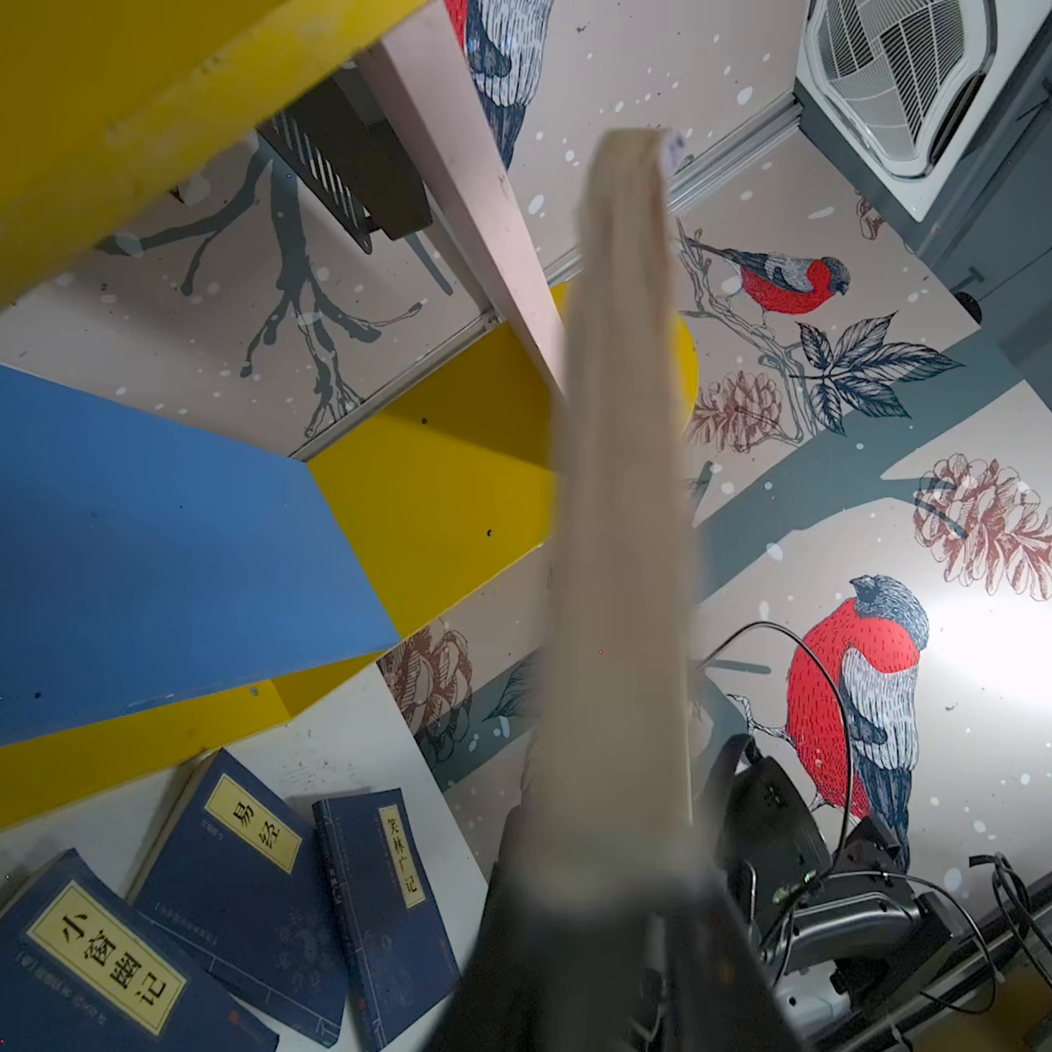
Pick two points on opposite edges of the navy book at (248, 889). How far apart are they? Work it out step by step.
Physical span ≈ 18.6 cm
Edges: (168, 819), (346, 974)
Apparent span = √((346 - 168)² + (974 - 819)²) = 236 px
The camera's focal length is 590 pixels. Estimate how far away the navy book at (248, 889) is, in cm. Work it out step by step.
Distance from the camera = focal length · physical span / apparent span = 590 · 18.6 / 236 = 46.5 cm
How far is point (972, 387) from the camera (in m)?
0.795
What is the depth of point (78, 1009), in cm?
31.2
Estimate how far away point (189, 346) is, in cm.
65.9
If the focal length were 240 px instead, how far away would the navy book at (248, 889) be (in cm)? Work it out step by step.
Distance from the camera = focal length · physical span / apparent span = 240 · 18.6 / 236 = 18.9 cm
